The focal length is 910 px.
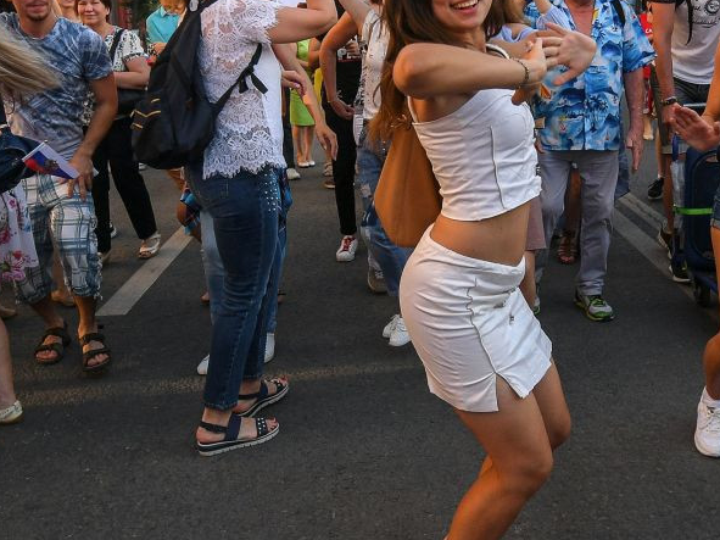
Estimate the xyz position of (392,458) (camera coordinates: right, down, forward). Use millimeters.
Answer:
(128, 715, 3470)

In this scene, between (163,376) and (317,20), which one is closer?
(317,20)

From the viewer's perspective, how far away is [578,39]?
2.18m

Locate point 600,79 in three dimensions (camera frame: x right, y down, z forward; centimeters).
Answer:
(133, -105, 488)

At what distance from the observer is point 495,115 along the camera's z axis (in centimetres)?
213

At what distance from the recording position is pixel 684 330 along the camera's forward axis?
4731 mm

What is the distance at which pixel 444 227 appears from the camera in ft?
7.30

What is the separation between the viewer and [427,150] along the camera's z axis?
2219 millimetres

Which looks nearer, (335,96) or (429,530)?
(429,530)

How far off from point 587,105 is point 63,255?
9.25 feet

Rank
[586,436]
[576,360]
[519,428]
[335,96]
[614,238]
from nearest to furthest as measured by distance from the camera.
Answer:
[519,428] → [586,436] → [576,360] → [335,96] → [614,238]

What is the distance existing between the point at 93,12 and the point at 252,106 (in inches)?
136

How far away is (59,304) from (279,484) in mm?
2935

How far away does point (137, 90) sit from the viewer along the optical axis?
6634mm

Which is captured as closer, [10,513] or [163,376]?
[10,513]

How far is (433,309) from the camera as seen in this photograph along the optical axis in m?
2.16

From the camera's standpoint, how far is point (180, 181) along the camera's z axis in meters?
8.66

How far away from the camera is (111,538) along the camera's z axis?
3.02 meters

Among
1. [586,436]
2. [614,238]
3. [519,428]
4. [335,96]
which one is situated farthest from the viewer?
[614,238]

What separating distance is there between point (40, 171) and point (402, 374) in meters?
1.84

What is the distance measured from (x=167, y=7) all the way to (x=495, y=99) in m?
1.92

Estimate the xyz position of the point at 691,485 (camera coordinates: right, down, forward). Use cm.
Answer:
(116, 76, 313)

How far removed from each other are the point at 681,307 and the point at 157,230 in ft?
14.1
